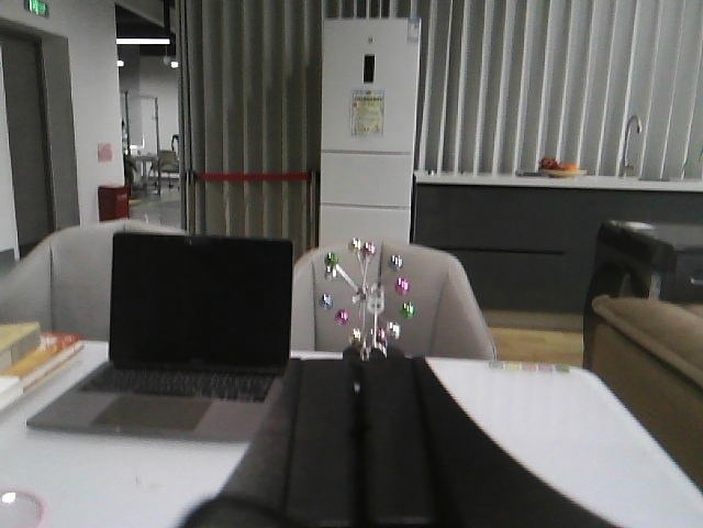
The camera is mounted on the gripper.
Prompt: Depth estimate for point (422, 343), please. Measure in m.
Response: 1.075 m

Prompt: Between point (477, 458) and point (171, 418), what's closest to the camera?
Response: point (477, 458)

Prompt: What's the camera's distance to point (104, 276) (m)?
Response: 1.254 m

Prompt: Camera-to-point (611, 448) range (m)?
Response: 0.675 m

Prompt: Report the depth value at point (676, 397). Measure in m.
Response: 1.238 m

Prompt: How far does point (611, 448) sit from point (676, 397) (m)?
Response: 0.708 m

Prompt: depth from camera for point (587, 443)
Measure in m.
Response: 0.685 m

